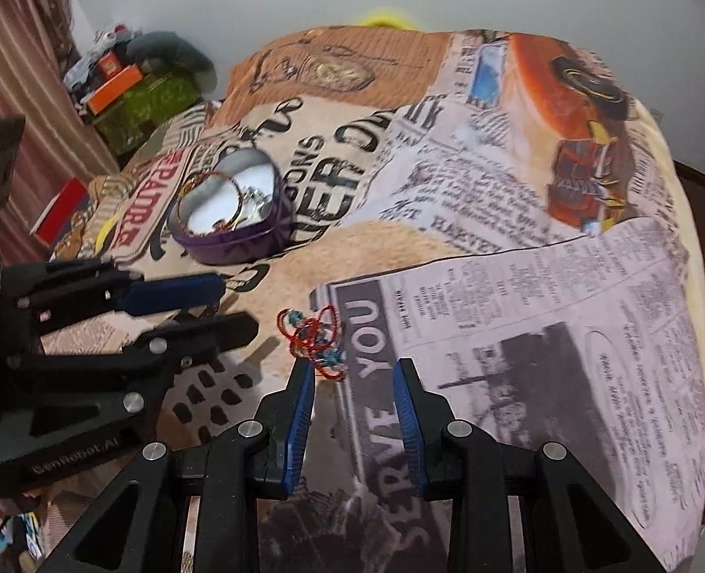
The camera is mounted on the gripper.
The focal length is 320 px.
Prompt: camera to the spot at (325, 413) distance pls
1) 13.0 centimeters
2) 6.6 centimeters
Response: 1

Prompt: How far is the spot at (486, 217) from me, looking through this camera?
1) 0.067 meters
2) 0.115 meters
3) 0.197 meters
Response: 3

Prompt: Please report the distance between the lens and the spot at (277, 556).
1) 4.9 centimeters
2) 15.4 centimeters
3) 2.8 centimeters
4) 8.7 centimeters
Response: 4

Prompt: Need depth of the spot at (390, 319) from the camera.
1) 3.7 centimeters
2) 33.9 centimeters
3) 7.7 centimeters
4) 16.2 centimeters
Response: 4

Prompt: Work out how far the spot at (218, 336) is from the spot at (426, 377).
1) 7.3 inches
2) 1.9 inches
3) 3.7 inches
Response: 3

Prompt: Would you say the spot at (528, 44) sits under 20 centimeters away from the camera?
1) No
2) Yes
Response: 1

